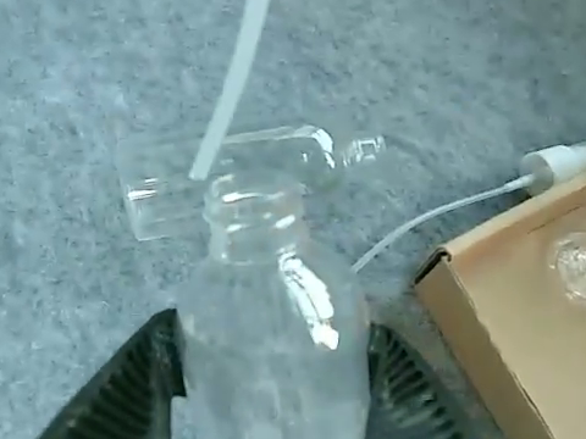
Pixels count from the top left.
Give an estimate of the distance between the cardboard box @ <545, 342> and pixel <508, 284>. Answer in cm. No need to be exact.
~3 centimetres
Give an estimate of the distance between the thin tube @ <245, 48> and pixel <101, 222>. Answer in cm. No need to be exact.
~12 centimetres
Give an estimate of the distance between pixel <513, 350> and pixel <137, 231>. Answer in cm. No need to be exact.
~17 centimetres
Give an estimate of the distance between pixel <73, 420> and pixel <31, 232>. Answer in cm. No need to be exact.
~17 centimetres
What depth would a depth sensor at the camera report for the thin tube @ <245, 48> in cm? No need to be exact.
Approximately 28 centimetres.
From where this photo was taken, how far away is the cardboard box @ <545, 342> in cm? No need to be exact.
Approximately 23 centimetres.
